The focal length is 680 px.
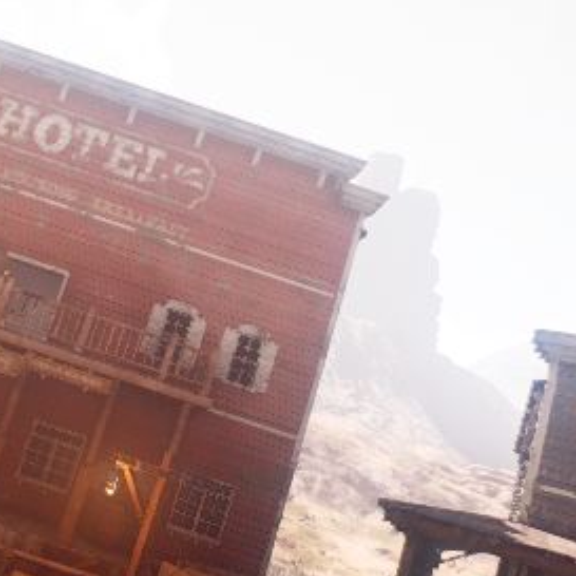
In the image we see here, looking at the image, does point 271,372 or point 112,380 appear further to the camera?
point 271,372

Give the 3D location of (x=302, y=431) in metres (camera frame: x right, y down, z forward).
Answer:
(0.27, 3.78, 17.87)

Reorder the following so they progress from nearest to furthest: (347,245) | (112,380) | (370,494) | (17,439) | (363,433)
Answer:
(112,380)
(17,439)
(347,245)
(370,494)
(363,433)

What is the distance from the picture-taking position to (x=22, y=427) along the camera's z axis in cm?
1591

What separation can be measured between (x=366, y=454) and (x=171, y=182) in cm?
4600

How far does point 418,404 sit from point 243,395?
67625 millimetres

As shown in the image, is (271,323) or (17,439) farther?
(271,323)

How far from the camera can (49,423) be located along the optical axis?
1612 cm

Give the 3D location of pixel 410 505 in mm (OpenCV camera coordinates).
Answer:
(2121, 4011, 12829)

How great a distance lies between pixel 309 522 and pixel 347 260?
96.1 ft

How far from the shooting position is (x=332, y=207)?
64.8 feet

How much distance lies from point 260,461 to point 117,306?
18.0 ft

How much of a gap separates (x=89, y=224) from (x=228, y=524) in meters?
8.68

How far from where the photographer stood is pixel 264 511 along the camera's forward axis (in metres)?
17.1

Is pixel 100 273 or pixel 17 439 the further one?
pixel 100 273

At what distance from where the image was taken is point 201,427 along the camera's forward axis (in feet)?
56.4

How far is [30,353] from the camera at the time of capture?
1389 centimetres

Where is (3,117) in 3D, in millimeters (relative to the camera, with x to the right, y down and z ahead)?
(-7874, -4733, 17846)

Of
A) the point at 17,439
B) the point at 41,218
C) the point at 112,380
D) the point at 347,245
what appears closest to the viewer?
the point at 112,380

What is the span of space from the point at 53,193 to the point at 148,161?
278cm

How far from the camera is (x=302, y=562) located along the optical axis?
115 feet

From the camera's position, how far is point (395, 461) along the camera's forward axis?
203 ft

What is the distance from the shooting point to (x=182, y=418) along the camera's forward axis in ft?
47.3
